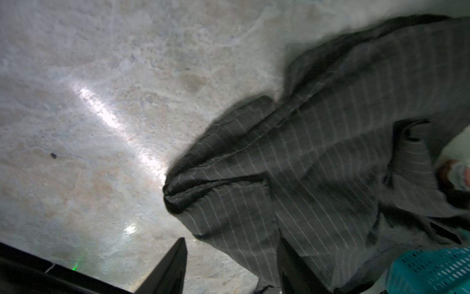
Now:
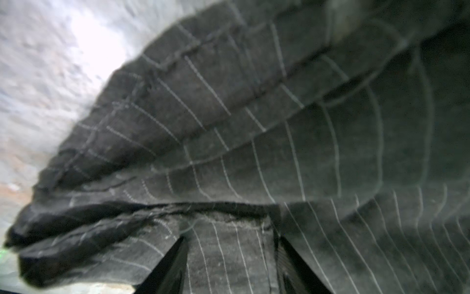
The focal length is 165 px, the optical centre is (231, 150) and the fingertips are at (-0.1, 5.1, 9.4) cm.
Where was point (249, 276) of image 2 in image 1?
[261, 213]
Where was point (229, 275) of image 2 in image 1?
[251, 215]
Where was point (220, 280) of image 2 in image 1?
[247, 219]
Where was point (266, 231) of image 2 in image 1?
[265, 186]
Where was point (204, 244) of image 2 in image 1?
[236, 201]
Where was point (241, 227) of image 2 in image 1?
[254, 187]
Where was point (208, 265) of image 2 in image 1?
[239, 213]
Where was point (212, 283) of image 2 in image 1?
[243, 223]
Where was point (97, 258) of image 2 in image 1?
[194, 204]
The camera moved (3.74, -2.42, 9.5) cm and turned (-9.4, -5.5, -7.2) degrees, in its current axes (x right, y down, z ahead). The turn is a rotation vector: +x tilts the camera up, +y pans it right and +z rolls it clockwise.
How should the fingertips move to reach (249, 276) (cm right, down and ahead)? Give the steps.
Match in image 1: (261, 213)
Lens distortion: small
Corrected for the turn = (261, 213) rotated by (9.4, 5.5, 7.2) degrees = (269, 189)
Disparity in y = 189 - 276 = -87 px
Pixels from centre = 189 - 150 = 39 px
Depth = (focal length * move down - pixels from centre * move ahead) / disparity = (165 * (-2.42) - 39 * 9.5) / (-87) = (-399.3 - 370.5) / (-87) = -769.8 / (-87) = 8.8 cm
Right of the camera: about 1.0 cm
Down from the camera: about 6.3 cm
Offset = (right, down, depth) - fingertips = (1.0, 6.3, 8.8) - (-0.1, 5.1, 9.4) = (1.1, 1.2, -0.6) cm
Would the fingertips close on that exact spot? yes
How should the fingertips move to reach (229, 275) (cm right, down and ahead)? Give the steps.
Match in image 1: (251, 215)
Lens distortion: small
Corrected for the turn = (251, 215) rotated by (9.4, 5.5, 7.2) degrees = (259, 189)
Disparity in y = 189 - 275 = -86 px
Pixels from centre = 189 - 150 = 39 px
Depth = (focal length * move down - pixels from centre * move ahead) / disparity = (165 * (-2.42) - 39 * 9.5) / (-86) = (-399.3 - 370.5) / (-86) = -769.8 / (-86) = 9.0 cm
Right of the camera: about -0.1 cm
Down from the camera: about 6.3 cm
Offset = (right, down, depth) - fingertips = (-0.1, 6.3, 9.0) - (-0.1, 5.1, 9.4) = (0.0, 1.2, -0.4) cm
Would the fingertips close on that exact spot? yes
